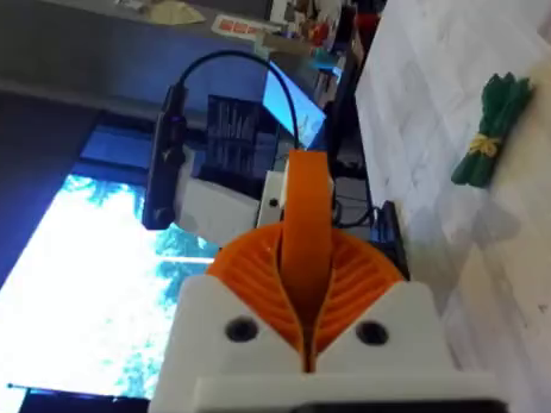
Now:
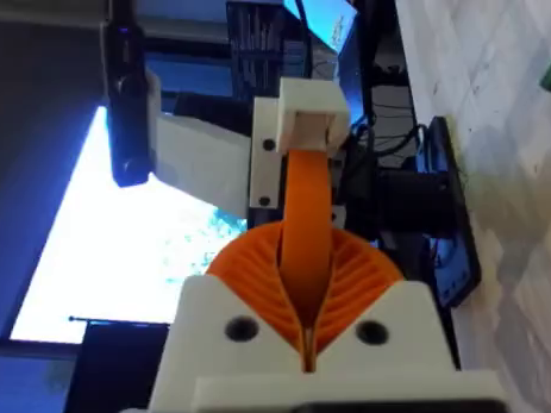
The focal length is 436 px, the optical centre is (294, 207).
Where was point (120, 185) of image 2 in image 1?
[148, 228]
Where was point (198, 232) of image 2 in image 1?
[154, 304]
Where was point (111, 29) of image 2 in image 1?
[166, 117]
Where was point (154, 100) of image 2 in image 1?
[186, 168]
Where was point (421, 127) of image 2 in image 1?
[376, 209]
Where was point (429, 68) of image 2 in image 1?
[383, 164]
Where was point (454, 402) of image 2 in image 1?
on the gripper
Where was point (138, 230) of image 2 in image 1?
[92, 298]
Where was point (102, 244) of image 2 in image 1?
[53, 310]
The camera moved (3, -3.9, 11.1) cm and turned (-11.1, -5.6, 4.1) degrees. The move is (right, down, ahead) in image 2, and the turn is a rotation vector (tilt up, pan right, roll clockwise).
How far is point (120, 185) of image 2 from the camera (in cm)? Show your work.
In image 1: (148, 228)
Lens distortion: small
Corrected for the turn = (148, 228) rotated by (11.1, 5.6, -4.1) degrees = (192, 152)
Parallax in x = 192 - 120 = 72 px
Pixels from centre = 192 - 294 = -102 px
Depth = (focal length · move right - pixels from centre · move ahead) / parallax = (436 · 3 - (-102) · 11.1) / 72 = (1308 - (-1132.2)) / 72 = 2440.2 / 72 = 33.9 cm
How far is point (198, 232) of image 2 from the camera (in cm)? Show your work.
In image 1: (154, 304)
Lens distortion: small
Corrected for the turn = (154, 304) rotated by (11.1, 5.6, -4.1) degrees = (207, 224)
Parallax in x = 207 - 198 = 9 px, too small to triangulate
Estimated depth ≈ 272.6 cm
